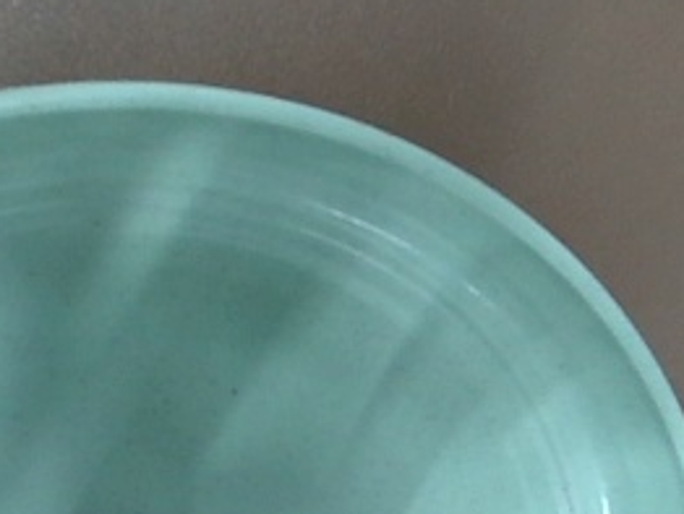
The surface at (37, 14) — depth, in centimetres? Maybe 14.6 centimetres.
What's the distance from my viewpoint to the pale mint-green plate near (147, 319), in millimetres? Roughly 153 millimetres from the viewpoint.
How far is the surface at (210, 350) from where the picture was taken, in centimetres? About 15.7 centimetres.
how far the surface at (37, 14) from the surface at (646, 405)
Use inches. Approximately 4.3 inches.
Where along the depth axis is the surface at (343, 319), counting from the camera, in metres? Estimated at 0.162 metres.
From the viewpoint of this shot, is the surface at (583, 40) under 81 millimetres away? no
